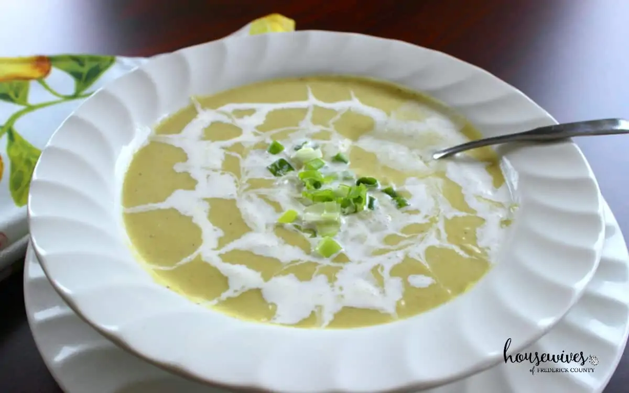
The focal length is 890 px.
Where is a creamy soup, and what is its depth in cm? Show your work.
Pixel: (314, 204)
Opposite edges: (122, 198), (512, 208)
Apparent span = √((512 − 122)² + (208 − 198)²) = 390 px
Actual span ≈ 15.5 cm
Depth = focal length × actual span ÷ apparent span = 890 × 15.5 ÷ 390 = 35.4 cm
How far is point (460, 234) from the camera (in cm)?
34.5
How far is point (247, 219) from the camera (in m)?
0.346
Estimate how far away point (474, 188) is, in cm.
36.7
